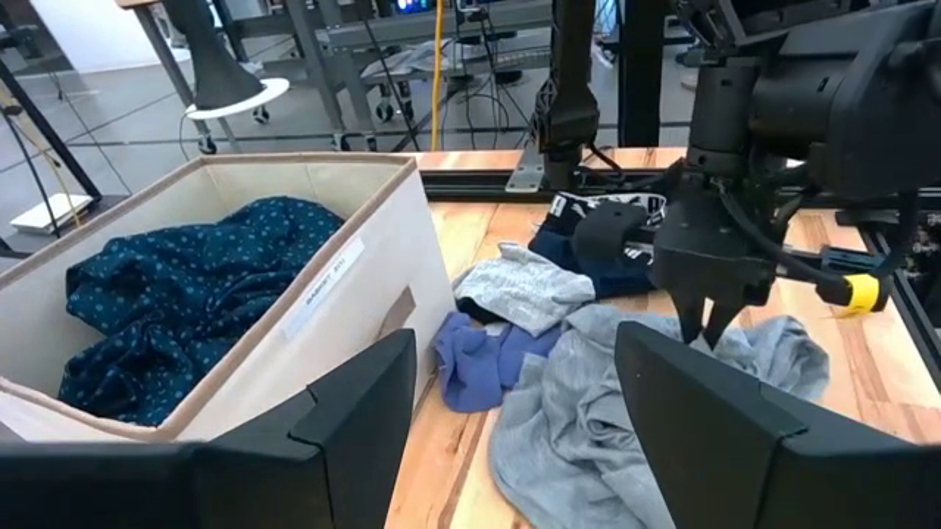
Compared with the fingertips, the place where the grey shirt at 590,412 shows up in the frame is lower.
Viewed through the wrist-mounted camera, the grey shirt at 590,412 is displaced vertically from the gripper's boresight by 19.1 cm down.
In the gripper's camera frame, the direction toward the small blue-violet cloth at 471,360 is down.
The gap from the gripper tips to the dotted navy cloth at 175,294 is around 37.0 cm.
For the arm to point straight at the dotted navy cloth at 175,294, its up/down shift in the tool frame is 9.3 cm down.
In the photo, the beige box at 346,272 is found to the left of the gripper.
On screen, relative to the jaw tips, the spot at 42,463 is lower.
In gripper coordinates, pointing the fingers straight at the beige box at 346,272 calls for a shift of 10.5 cm left and 6.6 cm down.
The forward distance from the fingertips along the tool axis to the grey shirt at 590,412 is 23.6 cm.
